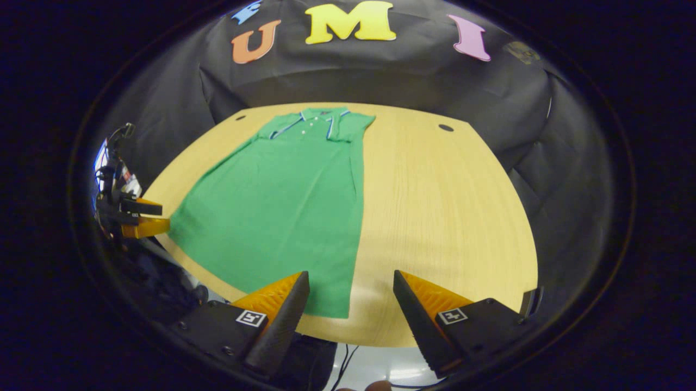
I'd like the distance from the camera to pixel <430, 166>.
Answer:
33.6 cm
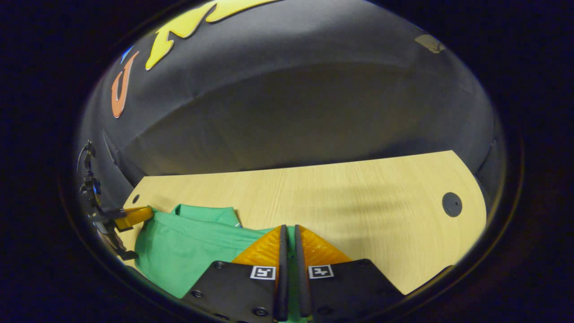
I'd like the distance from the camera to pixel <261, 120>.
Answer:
20.5 cm
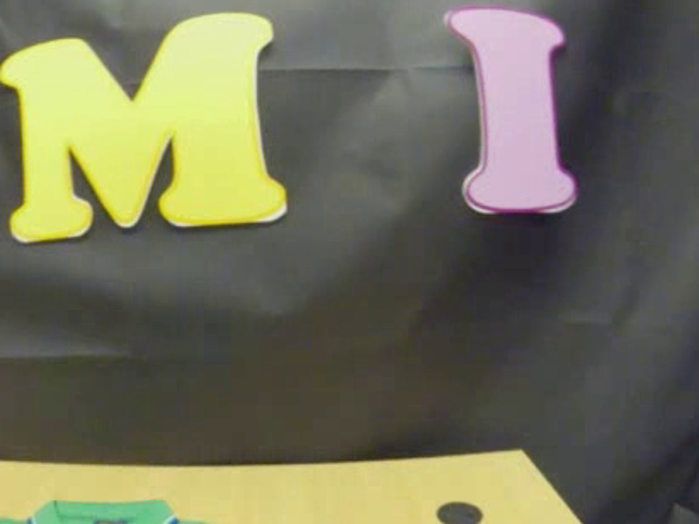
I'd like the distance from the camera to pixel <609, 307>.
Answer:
70.5 cm
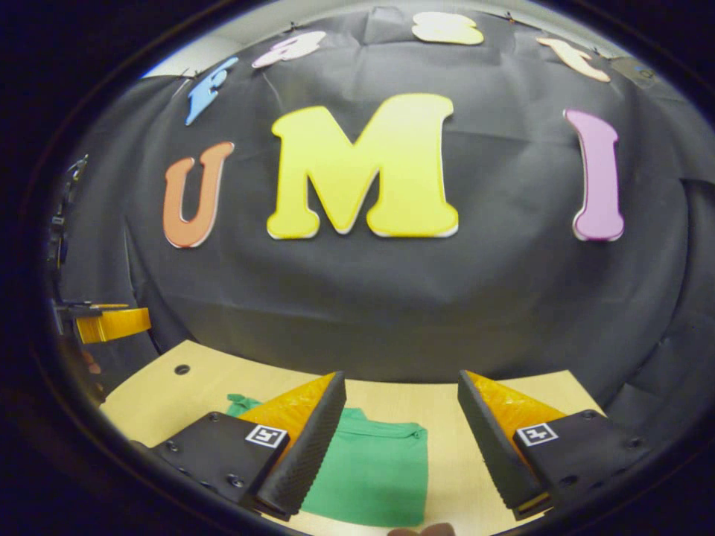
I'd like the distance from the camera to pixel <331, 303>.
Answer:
43.5 cm
